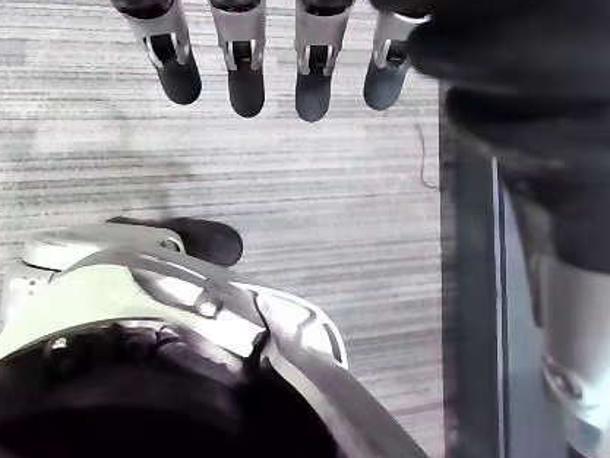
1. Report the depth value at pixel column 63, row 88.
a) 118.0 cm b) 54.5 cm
b
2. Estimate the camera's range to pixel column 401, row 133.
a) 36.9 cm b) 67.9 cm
b
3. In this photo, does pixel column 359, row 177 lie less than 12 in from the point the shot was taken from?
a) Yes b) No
b
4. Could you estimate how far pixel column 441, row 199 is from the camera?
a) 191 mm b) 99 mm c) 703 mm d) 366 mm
c
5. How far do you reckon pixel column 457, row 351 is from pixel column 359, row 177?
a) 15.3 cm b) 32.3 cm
b
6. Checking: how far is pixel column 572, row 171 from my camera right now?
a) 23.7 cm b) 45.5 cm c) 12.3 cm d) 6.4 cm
d
